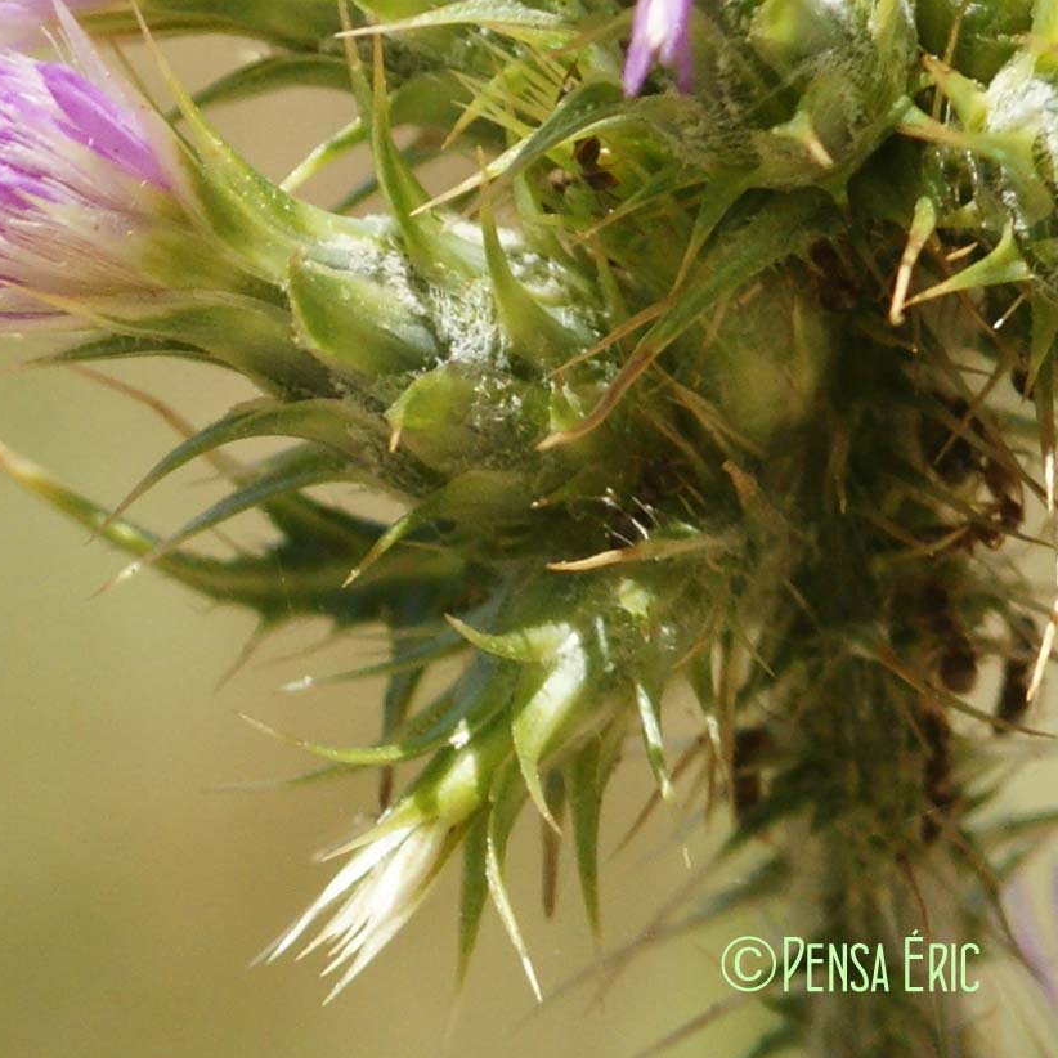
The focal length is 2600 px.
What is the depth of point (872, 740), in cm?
10.8
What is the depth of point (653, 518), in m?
0.099
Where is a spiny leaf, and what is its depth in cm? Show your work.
Pixel: (716, 282)
Opposite edges: (542, 449), (820, 192)
Size in pixels = sqrt((820 - 542)**2 + (449 - 192)**2) = 379 px
Physical size ~ 1.4 cm
Depth = focal length * physical size / size in pixels = 2600 * 1.4 / 379 = 9.6 cm
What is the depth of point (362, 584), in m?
0.112
